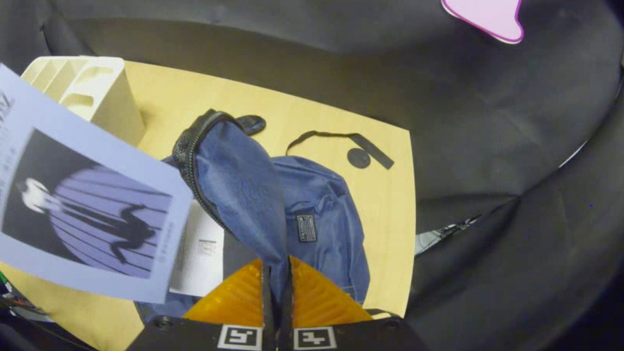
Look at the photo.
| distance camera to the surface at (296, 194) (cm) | 41.9 |
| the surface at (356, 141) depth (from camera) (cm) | 58.2 |
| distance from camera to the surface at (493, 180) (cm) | 61.1 |
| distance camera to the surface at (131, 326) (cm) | 27.1 |
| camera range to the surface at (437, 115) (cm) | 53.6 |
